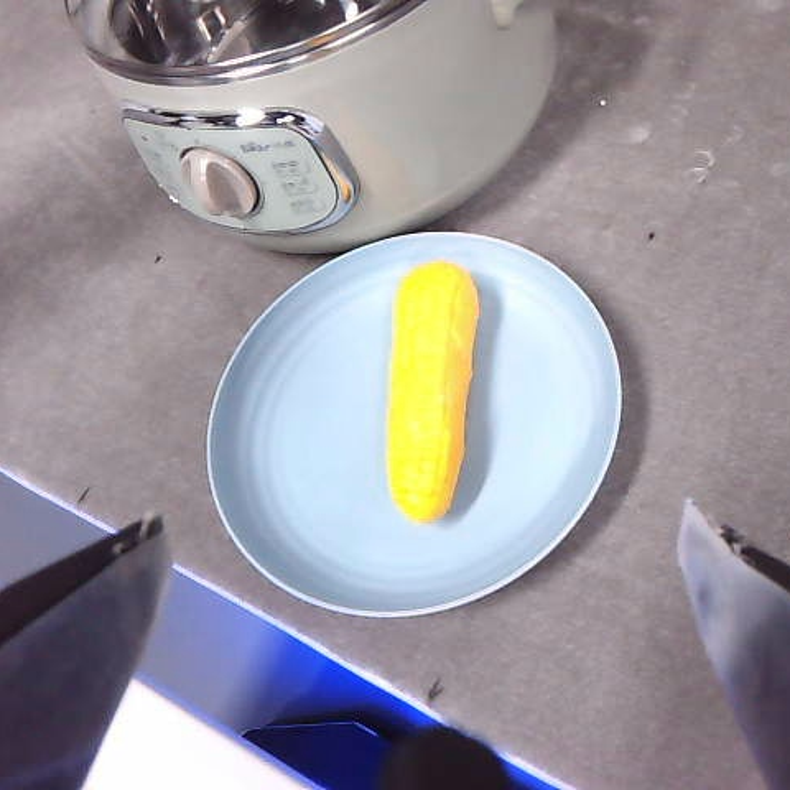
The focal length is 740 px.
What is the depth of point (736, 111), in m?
0.419
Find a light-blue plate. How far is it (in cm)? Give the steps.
Pixel: (288, 428)
Edge pixels: (208, 424), (619, 424)
Span in pixels = 619 - 208 = 411 px
True span ~ 20.3 cm
Depth = focal length * true span / span in pixels = 740 * 20.3 / 411 = 36.5 cm
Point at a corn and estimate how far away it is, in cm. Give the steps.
Pixel: (435, 387)
Edge pixels: (424, 523), (438, 260)
Span in pixels = sqrt((438 - 424)**2 + (523 - 260)**2) = 263 px
True span ~ 13.1 cm
Depth = focal length * true span / span in pixels = 740 * 13.1 / 263 = 36.9 cm
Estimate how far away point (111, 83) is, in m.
0.350
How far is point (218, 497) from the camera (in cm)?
35.8
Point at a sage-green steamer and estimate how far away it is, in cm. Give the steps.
Pixel: (435, 116)
Edge pixels: (124, 126), (532, 126)
Span in pixels = 532 - 124 = 408 px
True span ~ 21.1 cm
Depth = focal length * true span / span in pixels = 740 * 21.1 / 408 = 38.3 cm
